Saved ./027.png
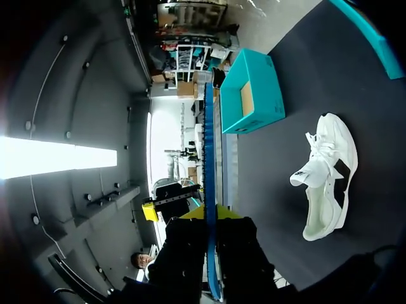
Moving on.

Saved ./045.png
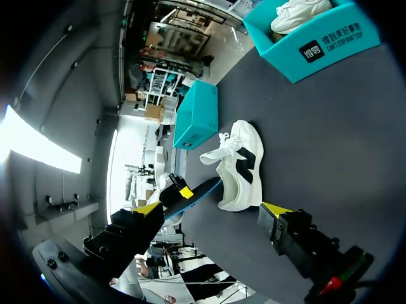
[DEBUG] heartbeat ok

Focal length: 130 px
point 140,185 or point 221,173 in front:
Point 221,173.
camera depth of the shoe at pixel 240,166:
36 centimetres.
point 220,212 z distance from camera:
54 centimetres.
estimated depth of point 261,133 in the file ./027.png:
59 centimetres.
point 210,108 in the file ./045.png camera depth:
65 centimetres.
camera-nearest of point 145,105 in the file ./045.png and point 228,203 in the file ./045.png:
Point 228,203 in the file ./045.png.
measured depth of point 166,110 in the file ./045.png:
277 centimetres.
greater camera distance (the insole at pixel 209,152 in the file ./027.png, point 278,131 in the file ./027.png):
Point 278,131 in the file ./027.png.
